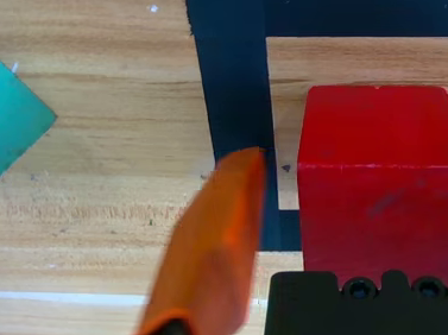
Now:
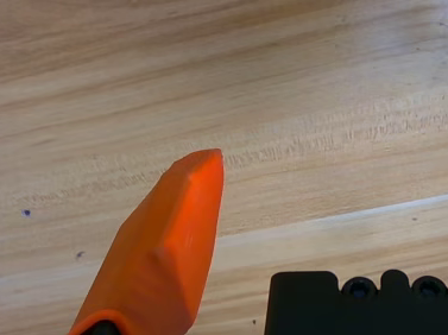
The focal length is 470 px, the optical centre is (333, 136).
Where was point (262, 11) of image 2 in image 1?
out of view
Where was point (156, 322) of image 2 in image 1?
on the gripper
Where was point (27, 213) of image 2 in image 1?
out of view
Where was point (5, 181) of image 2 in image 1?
out of view
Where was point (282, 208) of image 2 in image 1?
out of view
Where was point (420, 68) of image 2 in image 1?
out of view
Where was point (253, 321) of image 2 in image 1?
out of view
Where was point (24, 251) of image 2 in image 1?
out of view
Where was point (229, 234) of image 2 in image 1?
out of view
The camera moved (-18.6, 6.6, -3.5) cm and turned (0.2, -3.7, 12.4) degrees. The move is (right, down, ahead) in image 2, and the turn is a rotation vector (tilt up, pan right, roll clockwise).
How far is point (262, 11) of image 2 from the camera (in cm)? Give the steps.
In image 1: out of view, so can't triangulate
Depth by eye ≈ 18.3 cm
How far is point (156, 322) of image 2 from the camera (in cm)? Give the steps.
In image 1: it moves with the camera, so can't triangulate
Depth by eye ≈ 9.2 cm
